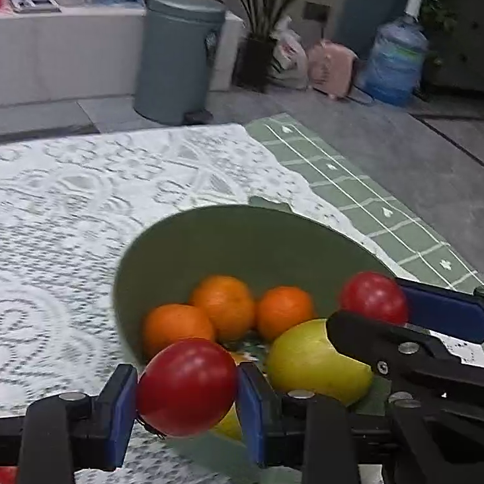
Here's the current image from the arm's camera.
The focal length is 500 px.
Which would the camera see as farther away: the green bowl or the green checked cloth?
The green checked cloth

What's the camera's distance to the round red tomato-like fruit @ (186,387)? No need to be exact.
14 cm

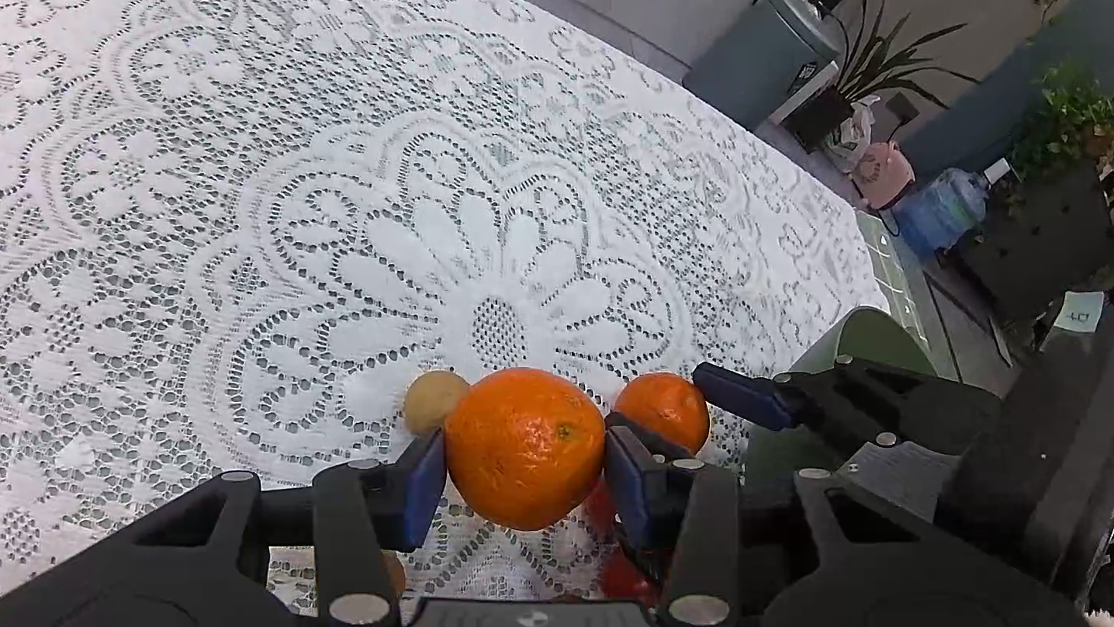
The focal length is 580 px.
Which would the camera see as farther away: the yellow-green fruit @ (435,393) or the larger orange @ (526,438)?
The yellow-green fruit

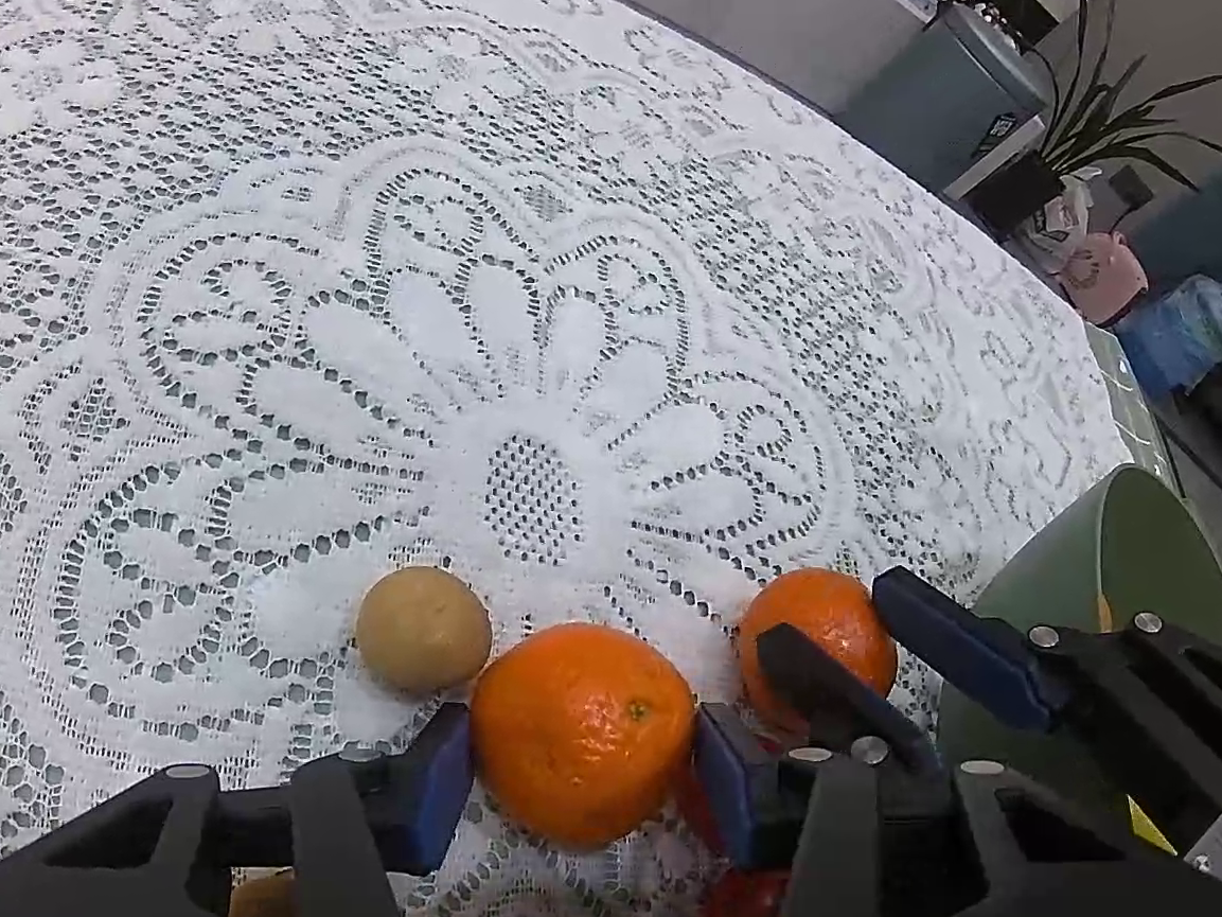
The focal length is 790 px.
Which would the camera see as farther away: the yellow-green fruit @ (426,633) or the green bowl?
The green bowl

